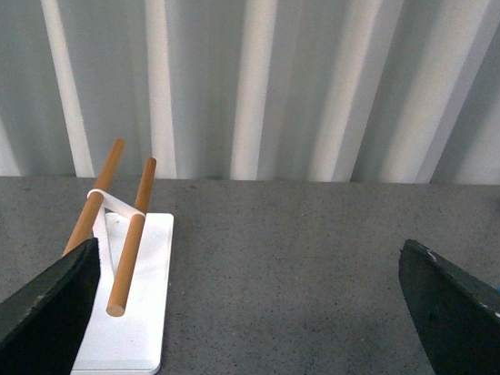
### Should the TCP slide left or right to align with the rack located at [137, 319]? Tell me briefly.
Relative to my fingers, the rack located at [137, 319] is on my left.

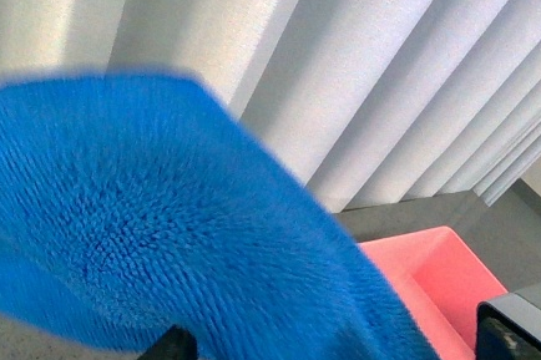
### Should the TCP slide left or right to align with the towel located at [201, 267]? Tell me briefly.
Relative to my fingers, the towel located at [201, 267] is on my left.

